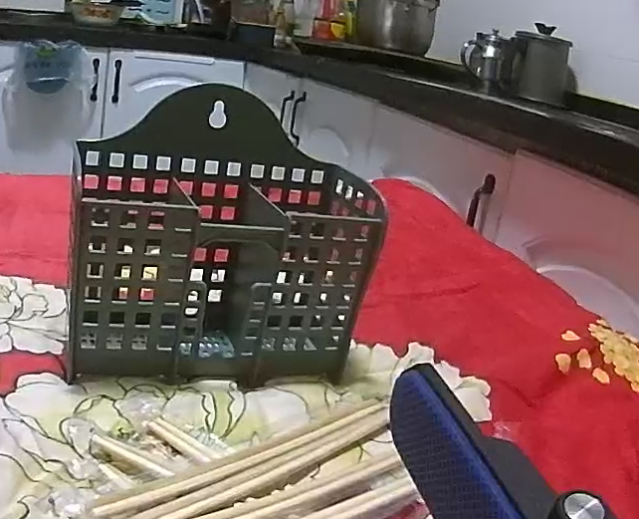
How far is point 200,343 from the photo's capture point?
35.5 centimetres

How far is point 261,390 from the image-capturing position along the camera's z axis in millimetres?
350

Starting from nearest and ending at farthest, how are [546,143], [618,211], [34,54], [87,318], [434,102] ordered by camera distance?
[87,318], [618,211], [546,143], [434,102], [34,54]

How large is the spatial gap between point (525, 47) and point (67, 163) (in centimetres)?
130.7

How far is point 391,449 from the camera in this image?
0.321m

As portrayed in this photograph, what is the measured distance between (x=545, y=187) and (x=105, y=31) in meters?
1.378

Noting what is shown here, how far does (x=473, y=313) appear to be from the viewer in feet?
1.671

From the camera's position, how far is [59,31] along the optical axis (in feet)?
5.034

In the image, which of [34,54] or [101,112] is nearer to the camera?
[34,54]

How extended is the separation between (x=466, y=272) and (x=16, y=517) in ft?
1.534

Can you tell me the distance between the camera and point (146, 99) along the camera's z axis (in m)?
1.704

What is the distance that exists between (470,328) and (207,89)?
27.5 cm

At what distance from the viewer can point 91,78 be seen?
1618 millimetres

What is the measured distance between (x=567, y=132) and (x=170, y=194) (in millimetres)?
454

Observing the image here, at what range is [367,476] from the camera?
29.3cm

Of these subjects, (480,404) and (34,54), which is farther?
(34,54)

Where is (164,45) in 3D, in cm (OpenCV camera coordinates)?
(-43.2, -62.5, 167.1)

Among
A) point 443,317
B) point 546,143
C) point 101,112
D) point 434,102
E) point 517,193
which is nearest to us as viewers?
point 443,317

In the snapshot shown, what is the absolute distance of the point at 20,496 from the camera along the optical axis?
222 millimetres

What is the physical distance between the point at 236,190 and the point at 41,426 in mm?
192

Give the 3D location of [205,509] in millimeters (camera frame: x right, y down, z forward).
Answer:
(-42, 104, 238)

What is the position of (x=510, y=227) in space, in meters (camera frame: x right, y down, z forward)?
(0.243, -0.035, 0.746)

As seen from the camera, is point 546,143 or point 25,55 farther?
point 25,55
